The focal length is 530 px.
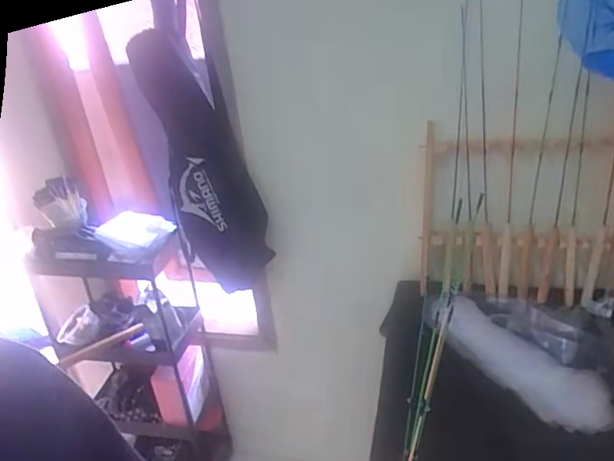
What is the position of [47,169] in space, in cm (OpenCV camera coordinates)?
(-60.5, -14.1, 124.3)

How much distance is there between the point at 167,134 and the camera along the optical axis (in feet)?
3.658

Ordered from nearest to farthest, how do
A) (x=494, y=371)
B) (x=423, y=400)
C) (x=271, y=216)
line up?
(x=423, y=400) → (x=494, y=371) → (x=271, y=216)

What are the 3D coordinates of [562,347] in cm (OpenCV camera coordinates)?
(46.1, 21.0, 96.2)

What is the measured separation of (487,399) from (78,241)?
3.036 ft

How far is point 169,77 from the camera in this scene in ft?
3.490

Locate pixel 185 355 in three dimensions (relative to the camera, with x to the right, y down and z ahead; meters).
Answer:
(-0.311, 0.321, 1.368)

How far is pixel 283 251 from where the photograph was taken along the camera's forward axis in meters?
1.376

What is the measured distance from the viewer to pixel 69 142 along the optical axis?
1.253m

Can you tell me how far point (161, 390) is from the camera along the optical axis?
132.2 cm

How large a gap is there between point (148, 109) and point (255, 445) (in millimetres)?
1050

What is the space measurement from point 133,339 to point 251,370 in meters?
0.367

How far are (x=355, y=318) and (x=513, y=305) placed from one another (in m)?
0.415

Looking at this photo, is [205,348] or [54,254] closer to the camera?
[54,254]

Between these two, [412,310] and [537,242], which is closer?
[537,242]

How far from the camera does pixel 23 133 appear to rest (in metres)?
1.219

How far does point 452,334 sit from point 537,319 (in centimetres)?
16.1

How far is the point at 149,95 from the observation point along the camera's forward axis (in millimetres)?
1098

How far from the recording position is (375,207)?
1.150 meters

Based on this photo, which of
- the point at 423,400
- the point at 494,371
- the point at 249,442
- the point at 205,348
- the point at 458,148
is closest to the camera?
the point at 423,400

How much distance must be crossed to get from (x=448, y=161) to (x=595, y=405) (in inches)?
20.96

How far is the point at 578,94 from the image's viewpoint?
1.027 meters

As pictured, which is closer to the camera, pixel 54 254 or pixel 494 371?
pixel 494 371
